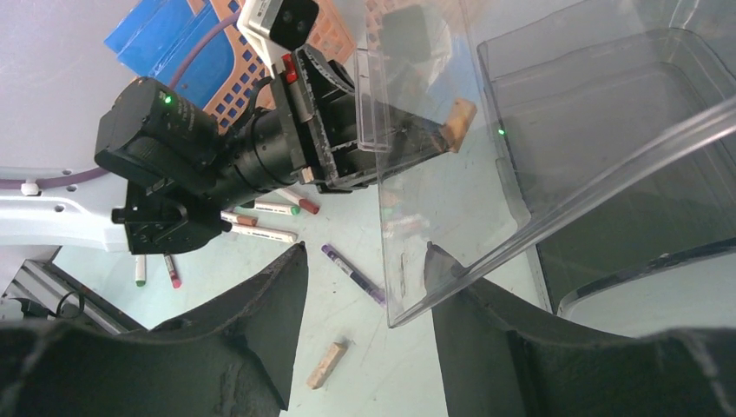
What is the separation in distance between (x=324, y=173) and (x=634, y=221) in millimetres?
305

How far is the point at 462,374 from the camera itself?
97mm

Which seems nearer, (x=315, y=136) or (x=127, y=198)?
(x=315, y=136)

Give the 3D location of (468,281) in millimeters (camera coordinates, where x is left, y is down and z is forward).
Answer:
(-27, 20, 103)

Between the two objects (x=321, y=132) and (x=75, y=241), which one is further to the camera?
(x=75, y=241)

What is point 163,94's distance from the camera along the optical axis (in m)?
0.248

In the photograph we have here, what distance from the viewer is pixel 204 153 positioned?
0.279 meters

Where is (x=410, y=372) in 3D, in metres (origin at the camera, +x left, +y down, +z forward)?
(-0.041, 0.172, 0.393)

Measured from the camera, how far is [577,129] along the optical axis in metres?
0.328

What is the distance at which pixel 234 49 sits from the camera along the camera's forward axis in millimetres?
558

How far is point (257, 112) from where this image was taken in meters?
0.289

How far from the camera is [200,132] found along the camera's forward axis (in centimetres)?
27.2

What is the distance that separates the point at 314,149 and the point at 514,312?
0.656ft

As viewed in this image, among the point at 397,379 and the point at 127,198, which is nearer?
the point at 127,198

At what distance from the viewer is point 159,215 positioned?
302mm

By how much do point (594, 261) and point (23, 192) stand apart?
495 millimetres

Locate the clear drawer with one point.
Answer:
(607, 113)

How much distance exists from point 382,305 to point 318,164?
230 millimetres
